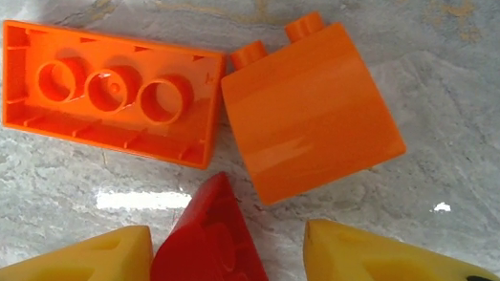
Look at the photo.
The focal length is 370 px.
Trading the positions of the long orange brick @ column 113, row 94 and the sloped orange brick @ column 309, row 113, which of them, the sloped orange brick @ column 309, row 113 or the long orange brick @ column 113, row 94, moves to the left?
=> the sloped orange brick
If a zoomed-in crop is centered on the sloped orange brick @ column 309, row 113 and I want it on the tilted red brick @ column 213, row 266 instead, which way do I slide the crop, left or right?
=> left
Is this statement false or true: the long orange brick @ column 113, row 94 is not to the left of the tilted red brick @ column 213, row 266?
=> false
